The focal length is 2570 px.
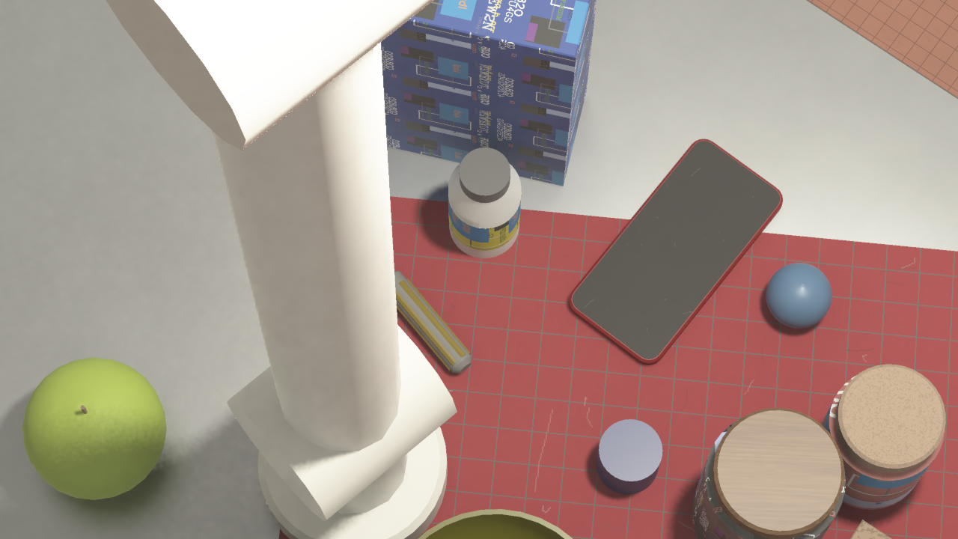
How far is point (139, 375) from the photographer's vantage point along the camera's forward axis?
59.33 inches

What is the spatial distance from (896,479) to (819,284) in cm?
14.2

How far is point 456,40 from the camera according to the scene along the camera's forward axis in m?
1.42

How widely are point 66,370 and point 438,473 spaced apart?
0.738 ft

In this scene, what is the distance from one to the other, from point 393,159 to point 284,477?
10.69 inches

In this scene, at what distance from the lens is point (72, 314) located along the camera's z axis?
1574 millimetres

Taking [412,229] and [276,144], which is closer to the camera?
[276,144]

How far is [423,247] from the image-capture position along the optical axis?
5.208 ft

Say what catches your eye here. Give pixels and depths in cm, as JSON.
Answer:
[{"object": "jar", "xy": [770, 479], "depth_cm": 142.3}, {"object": "phone", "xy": [675, 251], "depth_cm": 157.8}]

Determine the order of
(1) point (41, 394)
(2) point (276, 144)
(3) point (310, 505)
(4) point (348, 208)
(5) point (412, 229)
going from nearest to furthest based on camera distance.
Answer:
(2) point (276, 144) < (4) point (348, 208) < (3) point (310, 505) < (1) point (41, 394) < (5) point (412, 229)

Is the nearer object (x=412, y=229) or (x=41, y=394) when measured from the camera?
(x=41, y=394)

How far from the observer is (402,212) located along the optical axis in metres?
1.59

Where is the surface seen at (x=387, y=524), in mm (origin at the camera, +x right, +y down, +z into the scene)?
(-54, 149, 1498)

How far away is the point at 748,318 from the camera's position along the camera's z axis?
1574mm

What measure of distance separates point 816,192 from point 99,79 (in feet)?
1.50

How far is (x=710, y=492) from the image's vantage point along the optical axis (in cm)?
144.0

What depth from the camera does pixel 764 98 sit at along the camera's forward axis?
1.62m

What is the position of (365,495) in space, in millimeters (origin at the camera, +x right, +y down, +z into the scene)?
(-65, 129, 1462)
